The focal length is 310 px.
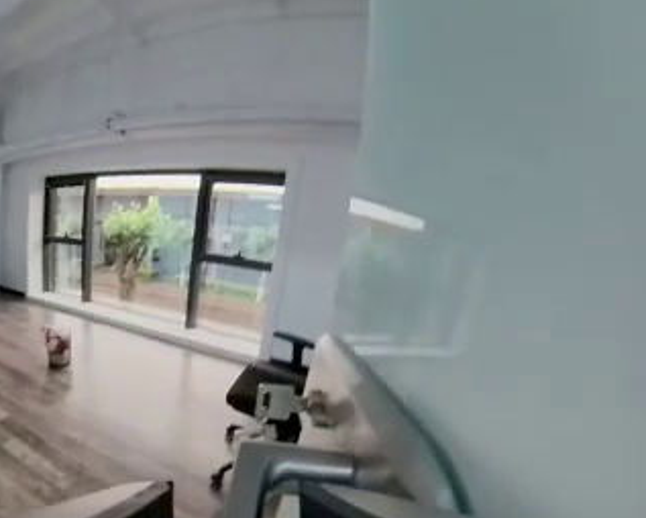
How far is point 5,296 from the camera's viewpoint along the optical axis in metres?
3.002

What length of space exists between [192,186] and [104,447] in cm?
281.6

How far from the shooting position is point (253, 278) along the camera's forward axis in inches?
124.48

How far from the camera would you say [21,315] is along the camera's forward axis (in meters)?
2.535

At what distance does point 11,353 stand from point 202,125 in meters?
2.743

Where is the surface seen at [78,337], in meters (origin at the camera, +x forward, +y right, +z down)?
(2.421, -2.501, 0.724)

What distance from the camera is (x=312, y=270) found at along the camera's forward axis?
9.086 ft

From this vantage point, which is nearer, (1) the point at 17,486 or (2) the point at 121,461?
(1) the point at 17,486

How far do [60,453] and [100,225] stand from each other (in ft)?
10.809

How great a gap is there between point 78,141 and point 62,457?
10.846ft

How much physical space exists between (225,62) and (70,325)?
3274 millimetres

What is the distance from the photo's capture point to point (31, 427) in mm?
1044

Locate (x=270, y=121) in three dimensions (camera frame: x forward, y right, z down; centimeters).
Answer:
(249.6, -38.2, -113.4)

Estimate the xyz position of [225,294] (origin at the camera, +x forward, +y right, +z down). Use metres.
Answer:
(3.247, -1.060, 0.372)

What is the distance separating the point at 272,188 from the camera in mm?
3097

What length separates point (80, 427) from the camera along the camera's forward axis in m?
1.221

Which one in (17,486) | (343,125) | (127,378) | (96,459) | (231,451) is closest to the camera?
(17,486)

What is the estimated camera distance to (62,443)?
1.037 m

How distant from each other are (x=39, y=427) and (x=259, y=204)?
2720 mm

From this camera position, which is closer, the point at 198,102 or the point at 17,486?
the point at 17,486

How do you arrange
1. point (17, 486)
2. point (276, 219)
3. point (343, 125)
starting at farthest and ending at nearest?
1. point (276, 219)
2. point (343, 125)
3. point (17, 486)

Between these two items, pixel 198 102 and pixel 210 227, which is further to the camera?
pixel 210 227

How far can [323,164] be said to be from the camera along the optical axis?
9.077 ft
